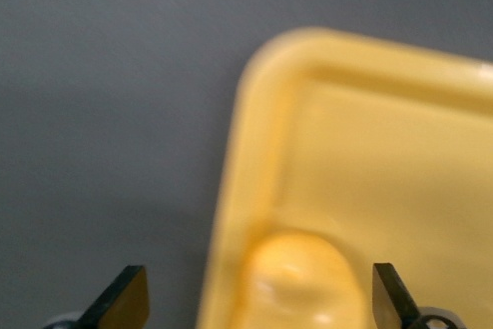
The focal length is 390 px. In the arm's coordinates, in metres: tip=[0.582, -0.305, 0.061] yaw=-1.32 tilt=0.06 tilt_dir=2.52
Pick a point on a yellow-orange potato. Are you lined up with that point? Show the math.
Yellow-orange potato: at (292, 303)
Spot straight below the gripper: (269, 251)
Error right in the image ≈ 0.012 m
Error up in the image ≈ -0.025 m
Image right, in the arm's axes = (cos(yaw), sin(yaw)) = (cos(-1.32), sin(-1.32)) = (0.248, -0.969)
Image up, in the arm's axes = (-sin(yaw), cos(yaw)) = (0.969, 0.248)
Move = error right × image right + error up × image up = 0.012 × (0.248, -0.969) + (-0.025) × (0.969, 0.248) = (-0.021, -0.018) m
New position = tip + move = (0.582, -0.305) + (-0.021, -0.018) = (0.561, -0.323) m
Distance to move = √((-0.021)² + (-0.018)²) = 0.028 m
Lined up (within 0.02 m)? 0.028 ≥ 0.02, so no
